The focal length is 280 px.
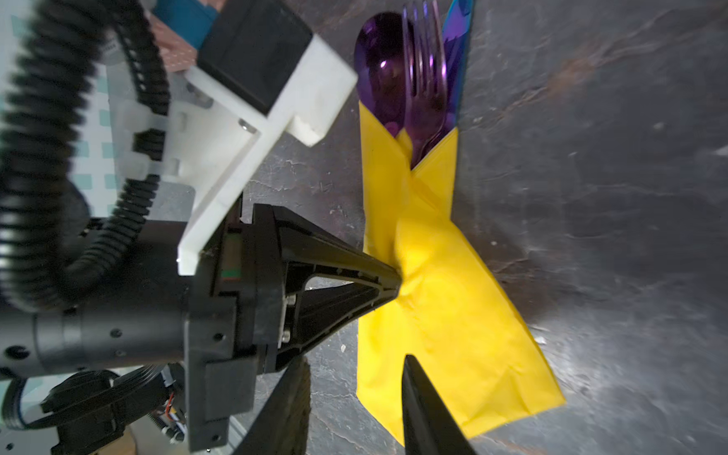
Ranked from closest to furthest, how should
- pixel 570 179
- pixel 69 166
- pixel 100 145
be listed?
pixel 69 166
pixel 570 179
pixel 100 145

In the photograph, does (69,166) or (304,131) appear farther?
(304,131)

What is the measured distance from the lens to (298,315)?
14.2 centimetres

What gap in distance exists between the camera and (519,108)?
12.9 centimetres

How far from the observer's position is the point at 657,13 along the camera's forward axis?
102 mm

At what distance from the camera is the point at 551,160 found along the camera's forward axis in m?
0.125

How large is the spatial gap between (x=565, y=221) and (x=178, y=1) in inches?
6.46

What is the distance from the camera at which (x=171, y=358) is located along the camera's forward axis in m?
0.115

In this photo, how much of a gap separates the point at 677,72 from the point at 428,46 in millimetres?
95

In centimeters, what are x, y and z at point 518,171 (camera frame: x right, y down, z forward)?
(7.3, -2.5, 13.3)

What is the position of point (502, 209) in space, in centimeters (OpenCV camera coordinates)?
(6.8, -0.9, 13.9)

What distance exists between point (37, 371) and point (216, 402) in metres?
0.067

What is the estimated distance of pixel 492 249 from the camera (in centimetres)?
14.4

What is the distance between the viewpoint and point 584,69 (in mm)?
115

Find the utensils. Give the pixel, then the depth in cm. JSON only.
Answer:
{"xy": [416, 65], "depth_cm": 14.4}

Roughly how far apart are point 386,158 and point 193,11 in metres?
0.107

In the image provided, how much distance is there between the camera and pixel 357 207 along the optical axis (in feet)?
0.623

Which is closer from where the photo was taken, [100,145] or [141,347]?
[141,347]
